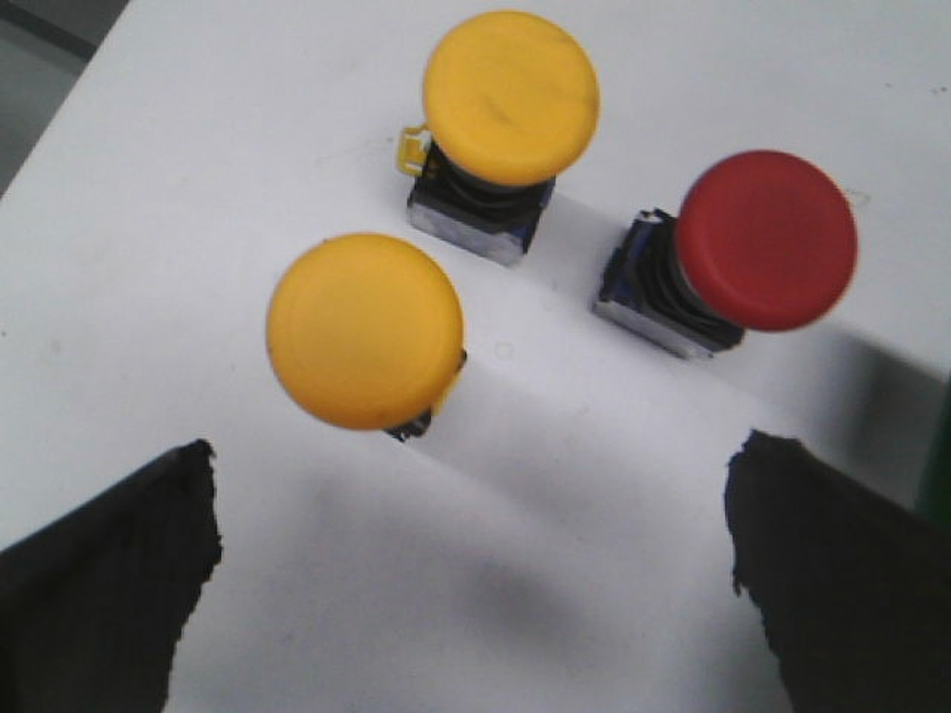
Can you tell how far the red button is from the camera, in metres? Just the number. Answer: 0.152
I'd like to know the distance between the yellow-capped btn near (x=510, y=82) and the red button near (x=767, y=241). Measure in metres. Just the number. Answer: 0.063
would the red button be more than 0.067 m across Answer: No
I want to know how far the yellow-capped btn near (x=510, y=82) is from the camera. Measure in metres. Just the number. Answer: 0.153
